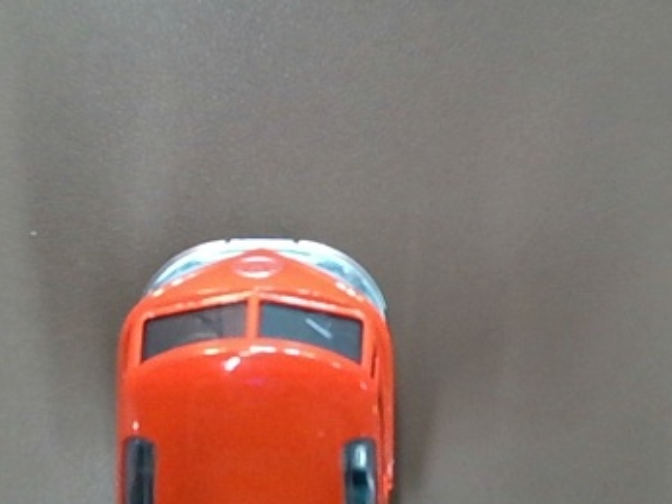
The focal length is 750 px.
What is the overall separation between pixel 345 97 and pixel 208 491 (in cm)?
8.6

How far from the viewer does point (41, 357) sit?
0.534 ft

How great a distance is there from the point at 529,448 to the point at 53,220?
0.118 meters

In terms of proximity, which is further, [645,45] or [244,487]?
[645,45]

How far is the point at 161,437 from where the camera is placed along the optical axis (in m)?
0.116

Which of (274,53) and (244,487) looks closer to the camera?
(244,487)

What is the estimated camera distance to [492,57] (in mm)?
162

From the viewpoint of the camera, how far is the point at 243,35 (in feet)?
0.519

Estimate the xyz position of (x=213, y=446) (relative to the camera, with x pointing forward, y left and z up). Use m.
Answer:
(0.115, 0.019, -0.030)

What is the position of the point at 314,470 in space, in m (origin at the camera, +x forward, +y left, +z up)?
(0.117, 0.003, -0.034)

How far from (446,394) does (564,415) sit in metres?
0.028

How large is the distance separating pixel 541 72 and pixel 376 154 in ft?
0.129

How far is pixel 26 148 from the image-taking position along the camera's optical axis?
15.8 cm

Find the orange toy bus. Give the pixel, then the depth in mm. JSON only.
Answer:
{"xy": [254, 460], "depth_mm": 116}

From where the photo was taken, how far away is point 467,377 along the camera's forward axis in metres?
0.169

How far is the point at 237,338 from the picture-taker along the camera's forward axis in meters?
0.119

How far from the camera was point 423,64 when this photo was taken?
6.35 inches
